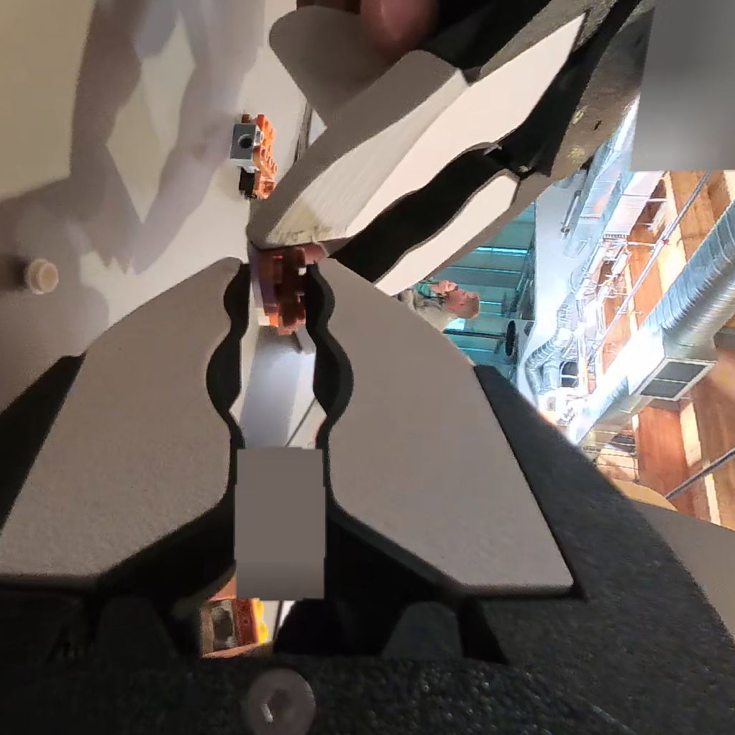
Prompt: what is distance of the spot at pixel (392, 304) to the camera
Roughly is fine.
Response: 11cm

Prompt: What's the range from the camera to the spot at pixel (200, 391)? Roughly is fine.
Response: 9cm

Prompt: I need to know which of the spot at pixel (517, 34) and the spot at pixel (287, 662) is farther from the camera.
Response: the spot at pixel (517, 34)

Prompt: What's the depth of the spot at pixel (179, 329) in this frame? Roughly is fine.
Response: 10cm

Prompt: How far away from the viewer does the spot at pixel (389, 346) sit? Roughly is fine.
Response: 10cm

Prompt: What's the distance to the spot at pixel (336, 86) from the camera position? Roughly is fine.
Response: 13cm

